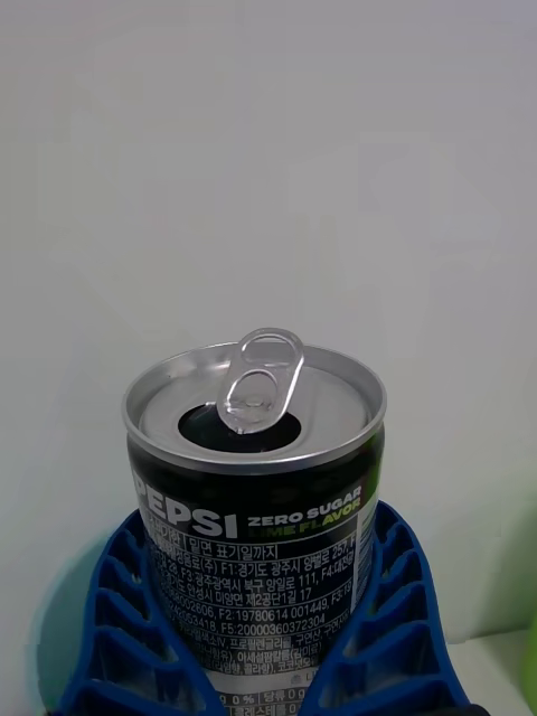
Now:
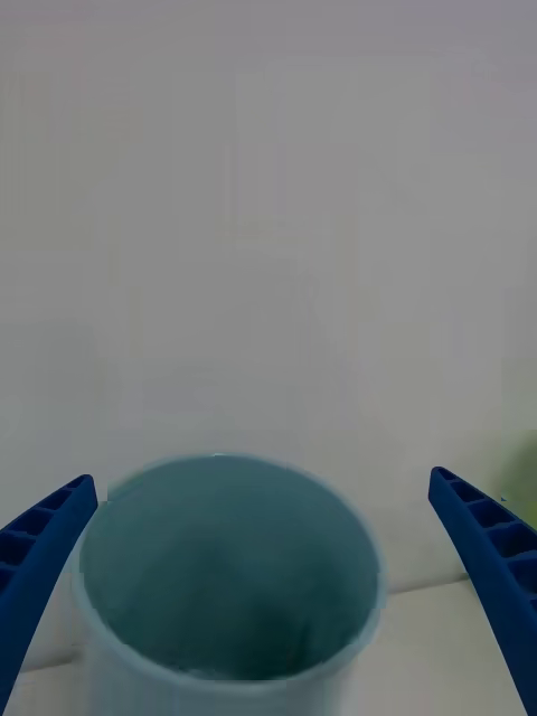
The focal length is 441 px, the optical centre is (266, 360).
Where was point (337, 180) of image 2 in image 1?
[333, 221]
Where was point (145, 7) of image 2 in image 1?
[125, 52]
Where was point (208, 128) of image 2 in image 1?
[193, 171]
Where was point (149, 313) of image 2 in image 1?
[133, 363]
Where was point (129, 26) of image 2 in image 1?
[108, 72]
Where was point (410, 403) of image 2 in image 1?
[420, 454]
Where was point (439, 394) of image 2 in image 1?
[452, 444]
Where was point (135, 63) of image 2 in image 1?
[115, 108]
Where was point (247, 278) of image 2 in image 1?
[238, 324]
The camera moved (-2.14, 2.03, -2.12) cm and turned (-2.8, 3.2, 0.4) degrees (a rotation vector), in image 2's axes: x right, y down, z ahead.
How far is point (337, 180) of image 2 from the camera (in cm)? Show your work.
Same point in image 1: (333, 221)
Lens distortion: small
With the camera's turn undone = (333, 221) rotated by (2.8, -3.2, -0.4) degrees = (308, 198)
Parallax in x = 308 - 337 = -29 px
Pixels from centre = 308 - 266 = 42 px
Depth = (focal length * move right - pixels from centre * move ahead) / parallax = (441 * (-2.14) - 42 * (-2.12)) / (-29) = (-943.74 - (-89.04)) / (-29) = -854.7 / (-29) = 29.5 cm
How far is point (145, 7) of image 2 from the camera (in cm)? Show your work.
Same point in image 1: (125, 52)
Lens distortion: small
With the camera's turn undone = (125, 52) rotated by (2.8, -3.2, -0.4) degrees = (89, 13)
Parallax in x = 89 - 145 = -56 px
Pixels from centre = 89 - 266 = -177 px
Depth = (focal length * move right - pixels from centre * move ahead) / parallax = (441 * (-2.14) - (-177) * (-2.12)) / (-56) = (-943.74 - 375.24) / (-56) = -1318.98 / (-56) = 23.6 cm
